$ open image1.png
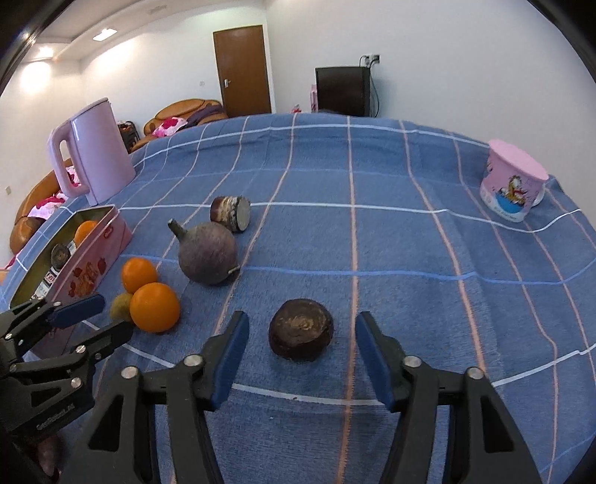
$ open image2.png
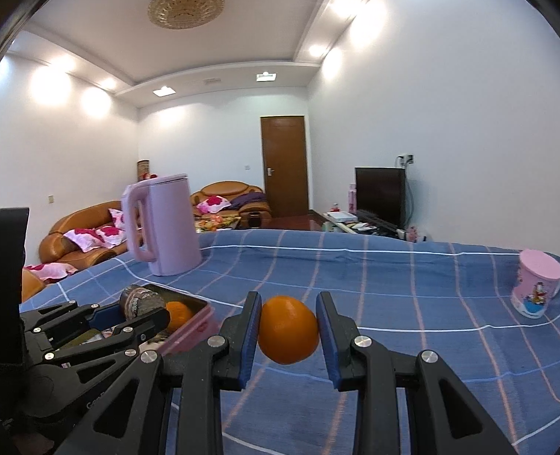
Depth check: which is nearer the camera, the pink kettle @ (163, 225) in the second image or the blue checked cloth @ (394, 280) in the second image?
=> the blue checked cloth
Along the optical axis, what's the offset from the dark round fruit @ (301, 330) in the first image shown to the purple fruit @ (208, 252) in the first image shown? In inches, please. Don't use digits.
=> one inch
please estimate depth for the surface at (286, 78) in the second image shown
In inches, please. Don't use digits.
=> one hundred forty inches
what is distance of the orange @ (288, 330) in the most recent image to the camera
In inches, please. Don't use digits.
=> four inches
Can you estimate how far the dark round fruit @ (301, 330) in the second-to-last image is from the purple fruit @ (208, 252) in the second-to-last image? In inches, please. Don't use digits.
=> three inches
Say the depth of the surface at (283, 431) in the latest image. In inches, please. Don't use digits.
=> five inches
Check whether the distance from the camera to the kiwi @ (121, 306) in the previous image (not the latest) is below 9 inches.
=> yep
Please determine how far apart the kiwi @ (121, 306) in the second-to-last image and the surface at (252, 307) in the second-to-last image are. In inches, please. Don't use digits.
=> four inches
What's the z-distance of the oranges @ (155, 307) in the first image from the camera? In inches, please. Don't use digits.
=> five inches
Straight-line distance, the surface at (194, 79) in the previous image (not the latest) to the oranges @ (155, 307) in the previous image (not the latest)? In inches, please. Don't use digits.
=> one hundred seventy-one inches
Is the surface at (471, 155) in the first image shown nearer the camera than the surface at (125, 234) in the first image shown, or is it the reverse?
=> the surface at (125, 234) in the first image shown
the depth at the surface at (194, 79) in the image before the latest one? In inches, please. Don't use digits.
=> one hundred six inches
